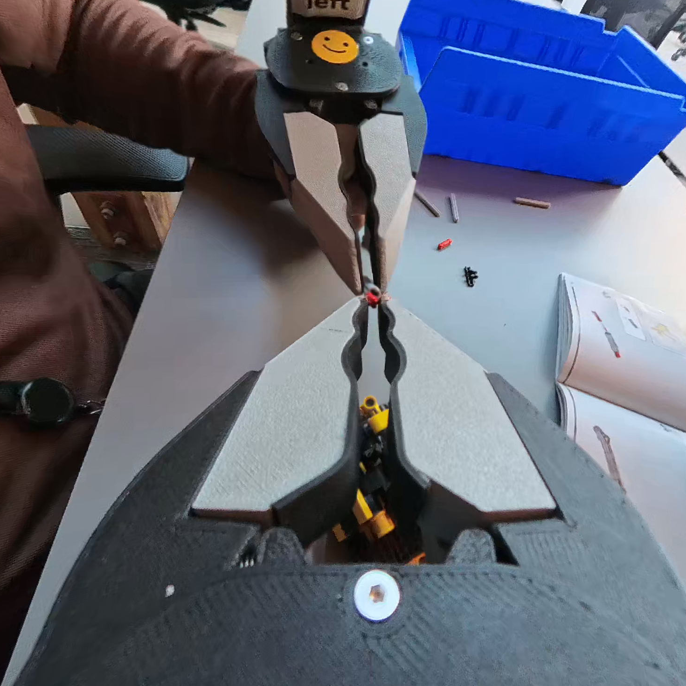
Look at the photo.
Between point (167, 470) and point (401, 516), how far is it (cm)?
11.2 centimeters.
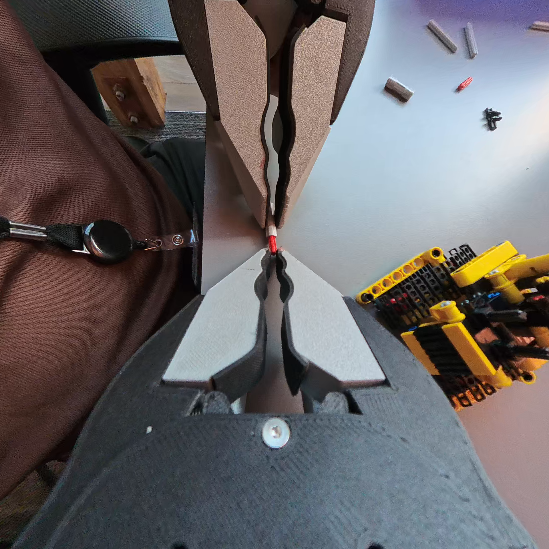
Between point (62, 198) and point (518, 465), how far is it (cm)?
32.5 centimeters.
